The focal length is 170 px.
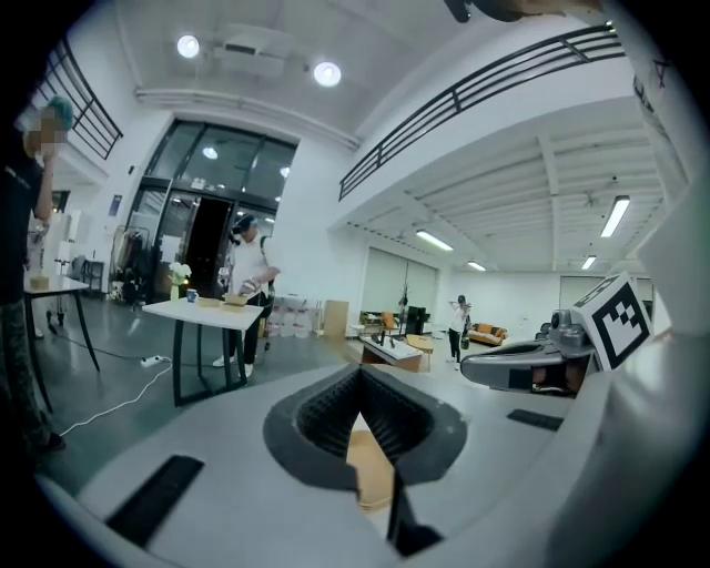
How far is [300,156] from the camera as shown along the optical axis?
329.9 centimetres

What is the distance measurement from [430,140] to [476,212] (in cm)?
163.9

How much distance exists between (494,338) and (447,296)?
2.213 meters

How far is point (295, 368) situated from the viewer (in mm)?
1799

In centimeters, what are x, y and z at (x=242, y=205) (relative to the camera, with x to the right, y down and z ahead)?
(-248.4, -164.7, 302.5)

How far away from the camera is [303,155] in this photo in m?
3.337

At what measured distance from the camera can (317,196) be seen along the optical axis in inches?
141.86

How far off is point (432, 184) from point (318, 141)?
3339mm

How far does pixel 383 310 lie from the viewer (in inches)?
188.38

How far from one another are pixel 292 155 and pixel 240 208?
187.8 cm

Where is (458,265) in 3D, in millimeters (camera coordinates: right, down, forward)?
(3957, -629, 5947)

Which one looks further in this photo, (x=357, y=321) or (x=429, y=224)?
(x=357, y=321)

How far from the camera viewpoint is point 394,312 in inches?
197.23

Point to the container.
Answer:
(373, 473)

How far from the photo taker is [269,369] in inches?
63.49

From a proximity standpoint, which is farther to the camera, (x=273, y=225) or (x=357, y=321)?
(x=357, y=321)

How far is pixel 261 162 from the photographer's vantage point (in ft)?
10.258

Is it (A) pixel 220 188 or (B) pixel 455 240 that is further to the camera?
(B) pixel 455 240
